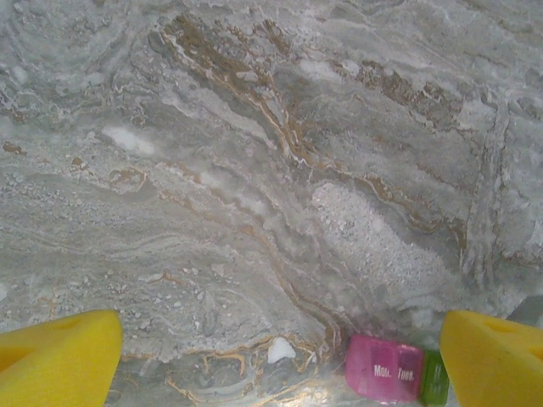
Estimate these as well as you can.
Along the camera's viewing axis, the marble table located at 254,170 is 24.6 centimetres out.
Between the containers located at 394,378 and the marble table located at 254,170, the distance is 18.1 centimetres.
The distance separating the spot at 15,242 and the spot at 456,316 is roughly 22.4 centimetres.
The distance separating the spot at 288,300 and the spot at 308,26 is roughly 21.9 centimetres.
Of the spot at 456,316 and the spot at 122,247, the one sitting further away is the spot at 122,247.
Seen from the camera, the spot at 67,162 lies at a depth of 20.3 centimetres.
